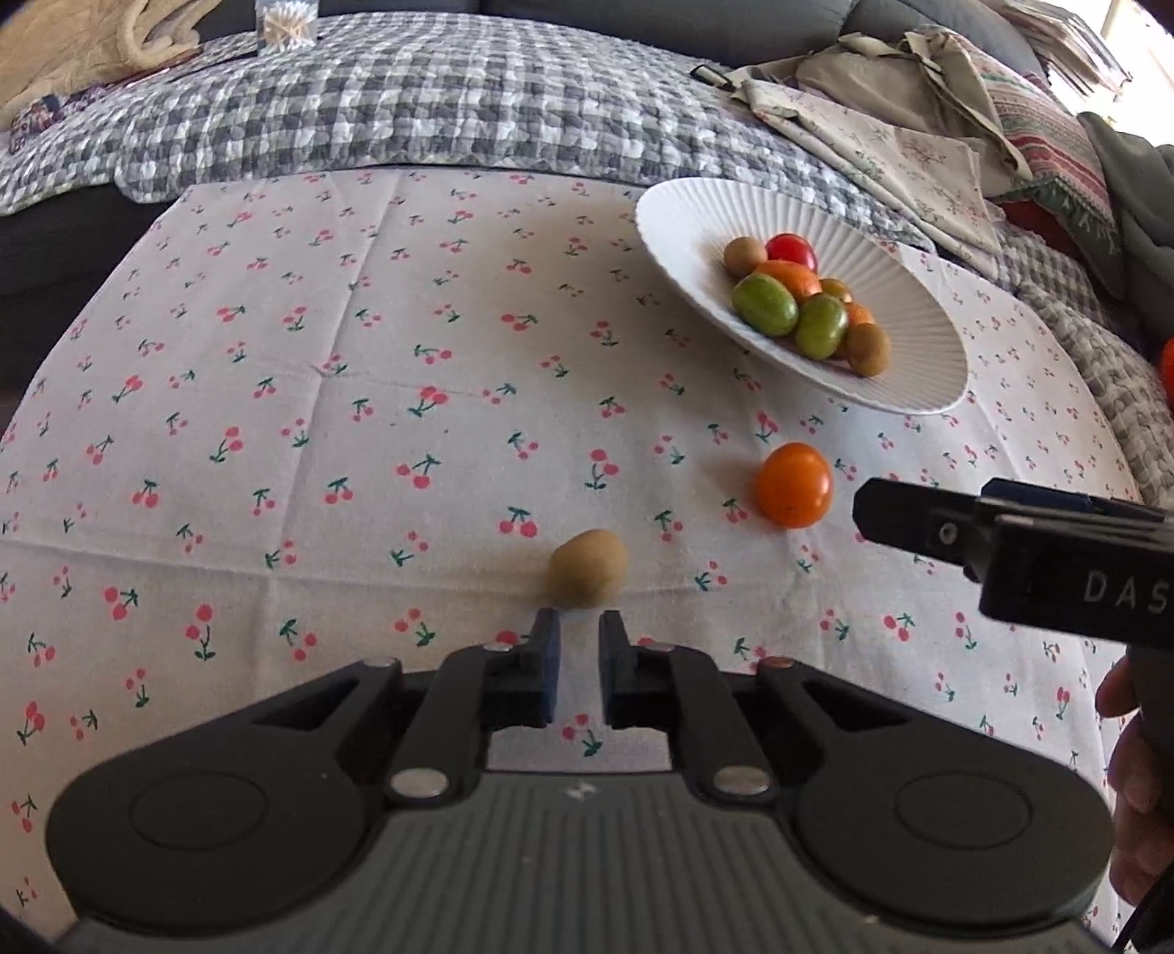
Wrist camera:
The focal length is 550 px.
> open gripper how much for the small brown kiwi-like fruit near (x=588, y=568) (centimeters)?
Approx. 2.5 centimetres
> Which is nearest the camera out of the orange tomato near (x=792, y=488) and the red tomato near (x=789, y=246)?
The orange tomato
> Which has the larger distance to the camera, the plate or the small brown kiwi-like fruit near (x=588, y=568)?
The plate
